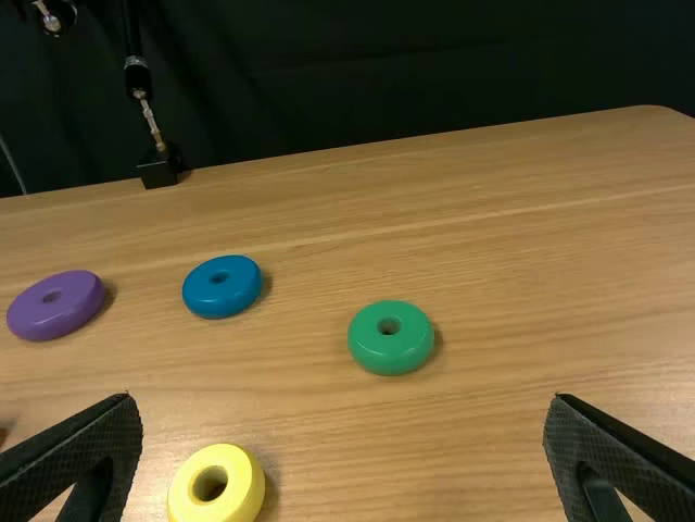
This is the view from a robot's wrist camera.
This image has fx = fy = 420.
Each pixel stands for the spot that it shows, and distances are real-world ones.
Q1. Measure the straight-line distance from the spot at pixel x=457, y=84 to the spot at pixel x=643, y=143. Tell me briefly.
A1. 26.9cm or so.

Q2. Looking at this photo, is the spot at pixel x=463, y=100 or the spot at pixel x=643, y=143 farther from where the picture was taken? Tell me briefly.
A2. Looks like the spot at pixel x=463, y=100.

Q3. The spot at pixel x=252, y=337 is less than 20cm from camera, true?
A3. no

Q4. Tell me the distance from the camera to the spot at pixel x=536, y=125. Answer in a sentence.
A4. I'd estimate 58.0cm.

